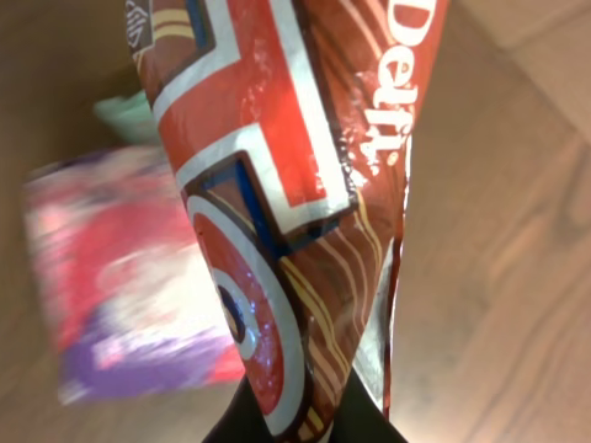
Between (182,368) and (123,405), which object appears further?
(123,405)

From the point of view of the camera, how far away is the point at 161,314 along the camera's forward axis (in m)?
0.180

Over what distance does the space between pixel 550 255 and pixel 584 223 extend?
50 millimetres

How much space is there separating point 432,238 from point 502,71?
0.160m

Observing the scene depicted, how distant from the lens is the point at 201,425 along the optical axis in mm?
256

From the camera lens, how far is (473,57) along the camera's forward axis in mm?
333

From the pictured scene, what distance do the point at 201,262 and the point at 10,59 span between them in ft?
0.596

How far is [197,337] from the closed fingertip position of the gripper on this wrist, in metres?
0.109

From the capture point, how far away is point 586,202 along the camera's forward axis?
365 millimetres

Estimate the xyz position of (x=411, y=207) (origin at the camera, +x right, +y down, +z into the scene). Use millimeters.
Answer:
(90, -11, 309)

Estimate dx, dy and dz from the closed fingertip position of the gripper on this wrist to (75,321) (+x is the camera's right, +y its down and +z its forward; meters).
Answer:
(-0.097, 0.011, 0.082)

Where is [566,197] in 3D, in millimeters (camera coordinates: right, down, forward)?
(244, -22, 358)

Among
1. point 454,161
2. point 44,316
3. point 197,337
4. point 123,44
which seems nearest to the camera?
point 197,337

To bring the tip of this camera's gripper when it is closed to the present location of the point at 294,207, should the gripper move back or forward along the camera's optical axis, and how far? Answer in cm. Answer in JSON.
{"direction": "back", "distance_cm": 3.5}

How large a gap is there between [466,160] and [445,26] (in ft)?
0.366

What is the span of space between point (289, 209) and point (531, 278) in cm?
35.0

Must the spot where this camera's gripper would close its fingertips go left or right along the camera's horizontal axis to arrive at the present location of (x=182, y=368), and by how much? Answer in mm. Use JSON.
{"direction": "left", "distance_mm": 55}

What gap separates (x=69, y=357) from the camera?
187mm

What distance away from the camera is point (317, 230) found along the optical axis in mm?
61

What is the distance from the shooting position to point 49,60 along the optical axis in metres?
0.240

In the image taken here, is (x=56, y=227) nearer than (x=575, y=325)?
Yes

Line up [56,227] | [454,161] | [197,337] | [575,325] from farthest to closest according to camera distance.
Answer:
[575,325] → [454,161] → [197,337] → [56,227]

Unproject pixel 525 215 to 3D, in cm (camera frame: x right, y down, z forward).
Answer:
(19.7, -0.5, 34.3)

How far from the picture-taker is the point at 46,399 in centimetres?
23.1

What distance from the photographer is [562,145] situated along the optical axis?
35.9cm

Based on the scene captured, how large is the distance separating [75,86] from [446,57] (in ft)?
0.907
